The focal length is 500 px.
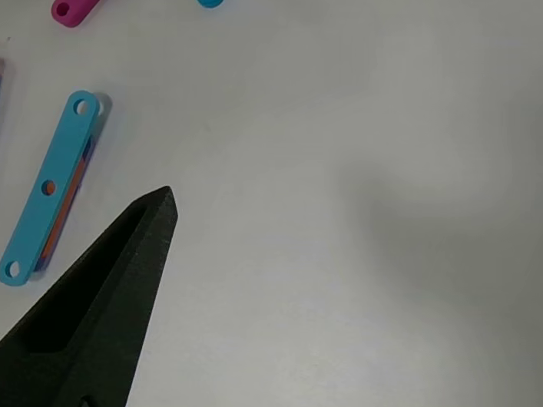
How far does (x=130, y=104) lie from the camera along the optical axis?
1.010 feet

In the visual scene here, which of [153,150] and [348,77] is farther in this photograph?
[153,150]

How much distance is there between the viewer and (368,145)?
0.263m

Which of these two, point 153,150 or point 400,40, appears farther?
point 153,150

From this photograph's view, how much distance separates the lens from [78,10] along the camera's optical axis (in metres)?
0.319

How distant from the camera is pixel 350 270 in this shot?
0.255 metres

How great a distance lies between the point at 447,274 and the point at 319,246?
67mm

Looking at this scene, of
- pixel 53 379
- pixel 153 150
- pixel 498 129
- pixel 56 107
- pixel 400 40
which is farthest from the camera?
pixel 56 107

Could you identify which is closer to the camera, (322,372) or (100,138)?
(322,372)

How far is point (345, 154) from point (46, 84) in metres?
0.193

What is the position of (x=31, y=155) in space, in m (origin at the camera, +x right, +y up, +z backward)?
(-0.144, 0.029, -0.323)

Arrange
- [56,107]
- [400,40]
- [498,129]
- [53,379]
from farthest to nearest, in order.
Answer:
1. [56,107]
2. [400,40]
3. [498,129]
4. [53,379]

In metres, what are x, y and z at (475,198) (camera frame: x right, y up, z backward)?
(0.103, 0.002, -0.242)

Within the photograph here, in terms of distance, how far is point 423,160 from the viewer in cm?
25.3

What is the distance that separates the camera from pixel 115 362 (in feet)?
0.306

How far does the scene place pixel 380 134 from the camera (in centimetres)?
26.2

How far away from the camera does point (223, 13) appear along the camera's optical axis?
0.986 ft

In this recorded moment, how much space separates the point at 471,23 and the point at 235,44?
5.18 inches

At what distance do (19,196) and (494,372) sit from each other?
287mm

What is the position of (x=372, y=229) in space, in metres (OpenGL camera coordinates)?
(0.053, -0.013, -0.255)

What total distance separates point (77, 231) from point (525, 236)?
0.813ft

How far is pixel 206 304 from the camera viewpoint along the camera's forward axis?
274 millimetres
